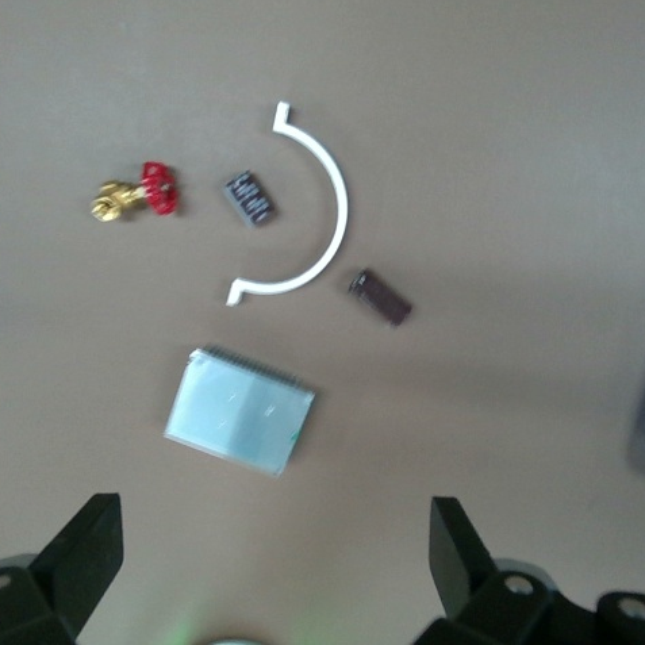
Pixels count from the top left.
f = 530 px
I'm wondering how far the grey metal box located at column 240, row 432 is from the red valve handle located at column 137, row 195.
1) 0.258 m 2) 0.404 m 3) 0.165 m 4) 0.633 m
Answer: 1)
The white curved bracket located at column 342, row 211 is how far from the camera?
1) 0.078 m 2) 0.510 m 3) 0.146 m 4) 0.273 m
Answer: 2)
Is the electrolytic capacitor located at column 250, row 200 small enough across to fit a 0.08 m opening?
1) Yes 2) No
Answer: 1)
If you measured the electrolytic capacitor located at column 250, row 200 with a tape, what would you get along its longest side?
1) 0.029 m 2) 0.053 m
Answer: 2)
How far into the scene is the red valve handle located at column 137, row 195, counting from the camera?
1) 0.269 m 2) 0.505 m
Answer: 2)
